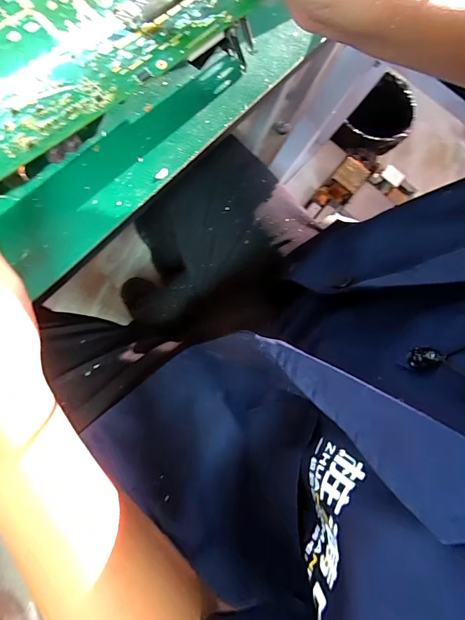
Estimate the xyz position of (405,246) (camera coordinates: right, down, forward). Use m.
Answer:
(0.133, -0.056, 0.280)

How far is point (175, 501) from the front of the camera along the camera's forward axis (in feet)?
1.355

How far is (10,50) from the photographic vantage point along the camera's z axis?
0.639ft

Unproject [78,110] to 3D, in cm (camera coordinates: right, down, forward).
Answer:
(-10.2, -13.3, 19.8)

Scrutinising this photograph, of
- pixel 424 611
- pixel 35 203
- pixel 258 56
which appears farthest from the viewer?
pixel 258 56

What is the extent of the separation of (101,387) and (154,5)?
1.305 feet

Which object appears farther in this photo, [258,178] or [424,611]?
[258,178]

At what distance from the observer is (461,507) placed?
157mm

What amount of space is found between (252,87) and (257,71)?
0.065ft

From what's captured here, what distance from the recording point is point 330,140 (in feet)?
3.030

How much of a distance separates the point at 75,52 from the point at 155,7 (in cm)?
6.4

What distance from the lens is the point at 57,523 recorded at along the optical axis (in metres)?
0.215

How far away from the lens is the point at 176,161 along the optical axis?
25.8 cm

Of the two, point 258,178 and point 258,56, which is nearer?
point 258,56

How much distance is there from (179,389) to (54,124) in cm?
29.9

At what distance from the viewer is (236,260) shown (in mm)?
473

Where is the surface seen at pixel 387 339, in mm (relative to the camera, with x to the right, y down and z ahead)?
(109, 13, 273)

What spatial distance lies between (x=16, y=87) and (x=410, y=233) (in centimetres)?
30.7

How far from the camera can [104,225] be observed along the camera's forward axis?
243 mm

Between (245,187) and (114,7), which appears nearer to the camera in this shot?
(114,7)

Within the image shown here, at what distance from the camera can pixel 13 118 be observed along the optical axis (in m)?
0.192

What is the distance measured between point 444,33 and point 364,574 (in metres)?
0.342

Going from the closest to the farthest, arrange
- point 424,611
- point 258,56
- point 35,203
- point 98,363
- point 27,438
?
point 424,611, point 27,438, point 35,203, point 258,56, point 98,363
